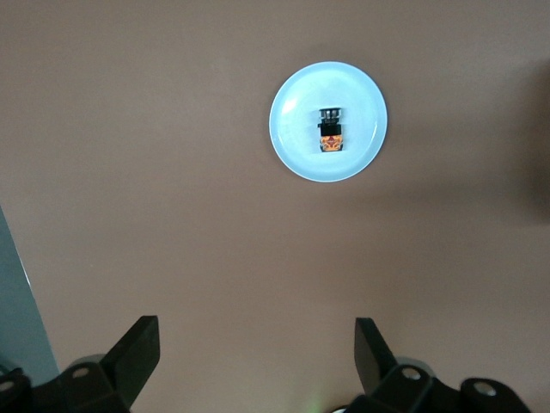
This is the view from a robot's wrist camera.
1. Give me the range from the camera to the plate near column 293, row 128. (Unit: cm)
55 cm
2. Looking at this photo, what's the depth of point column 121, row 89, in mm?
571 mm
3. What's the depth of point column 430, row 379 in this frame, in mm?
103 mm
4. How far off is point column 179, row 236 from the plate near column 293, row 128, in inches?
12 in
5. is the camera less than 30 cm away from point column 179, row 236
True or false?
false
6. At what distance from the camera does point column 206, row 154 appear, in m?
0.58 m
